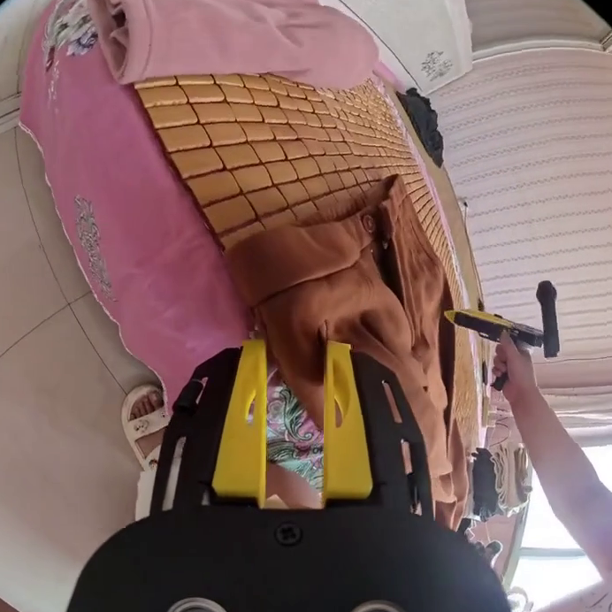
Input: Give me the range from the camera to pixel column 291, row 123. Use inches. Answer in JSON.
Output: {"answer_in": 10.2}
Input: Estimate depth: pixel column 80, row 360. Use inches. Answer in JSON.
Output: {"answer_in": 16.8}
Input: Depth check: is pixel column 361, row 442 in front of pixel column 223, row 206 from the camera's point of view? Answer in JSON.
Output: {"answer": true}
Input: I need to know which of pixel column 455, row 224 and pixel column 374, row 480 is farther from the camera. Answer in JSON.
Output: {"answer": "pixel column 455, row 224"}
